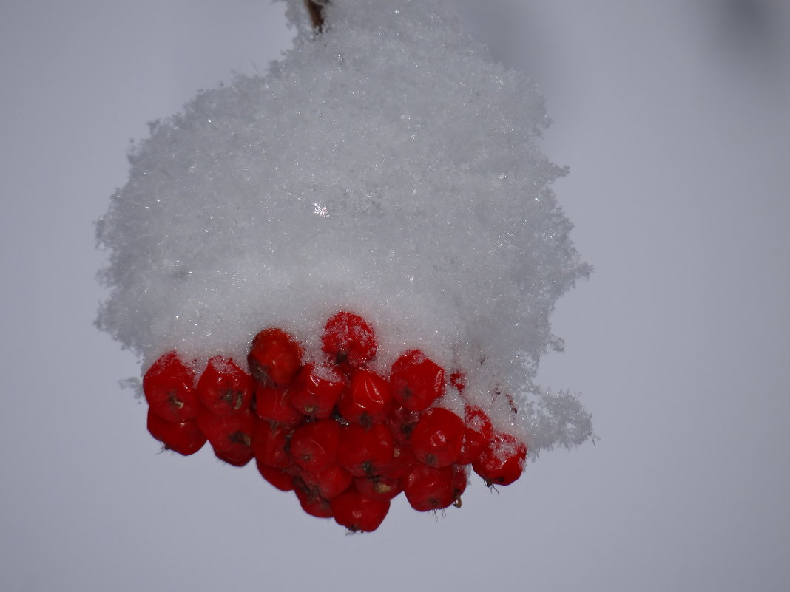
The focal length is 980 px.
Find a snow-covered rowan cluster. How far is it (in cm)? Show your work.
Pixel: (333, 425)
Edges: (143, 386), (525, 456)
Span in pixels = sqrt((525 - 143)**2 + (456 - 386)**2) = 388 px
Actual span ~ 5.7 cm
Distance = focal length * actual span / span in pixels = 980 * 5.7 / 388 = 14.4 cm
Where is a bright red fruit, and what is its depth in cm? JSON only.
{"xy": [171, 389], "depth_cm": 14.3}
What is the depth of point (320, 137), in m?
0.159
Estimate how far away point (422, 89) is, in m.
0.168
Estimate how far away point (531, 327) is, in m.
0.167
